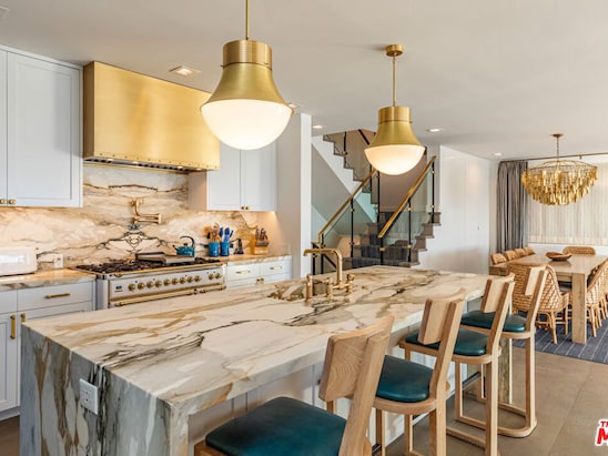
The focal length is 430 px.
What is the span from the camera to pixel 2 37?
9.34 feet

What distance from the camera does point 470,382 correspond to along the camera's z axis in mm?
3584

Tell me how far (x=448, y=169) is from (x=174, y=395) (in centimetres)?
714

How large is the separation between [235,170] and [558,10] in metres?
3.12

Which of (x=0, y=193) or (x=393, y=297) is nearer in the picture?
(x=393, y=297)

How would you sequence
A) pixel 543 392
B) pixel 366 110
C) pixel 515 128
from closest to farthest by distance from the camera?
pixel 543 392, pixel 366 110, pixel 515 128

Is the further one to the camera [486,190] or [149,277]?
[486,190]

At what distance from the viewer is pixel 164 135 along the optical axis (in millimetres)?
3784

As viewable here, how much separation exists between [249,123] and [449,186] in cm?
638

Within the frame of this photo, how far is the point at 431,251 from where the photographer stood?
698 cm

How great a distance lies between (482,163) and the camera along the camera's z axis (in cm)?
899

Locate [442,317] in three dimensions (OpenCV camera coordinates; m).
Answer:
(0.59, 0.38, 1.87)

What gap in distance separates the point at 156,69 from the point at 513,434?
12.2ft

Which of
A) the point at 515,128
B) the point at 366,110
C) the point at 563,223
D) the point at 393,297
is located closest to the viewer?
the point at 393,297

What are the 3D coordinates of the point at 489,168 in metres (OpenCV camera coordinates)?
(4.00, -1.29, 9.43)

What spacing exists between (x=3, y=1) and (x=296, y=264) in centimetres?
344

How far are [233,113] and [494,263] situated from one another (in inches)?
220

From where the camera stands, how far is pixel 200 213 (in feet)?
15.6

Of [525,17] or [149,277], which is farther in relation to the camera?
[149,277]

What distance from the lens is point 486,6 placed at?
251cm

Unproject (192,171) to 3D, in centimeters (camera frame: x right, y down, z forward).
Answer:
(-117, -59, 449)

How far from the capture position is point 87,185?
379 centimetres

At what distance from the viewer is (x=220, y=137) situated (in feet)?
6.29
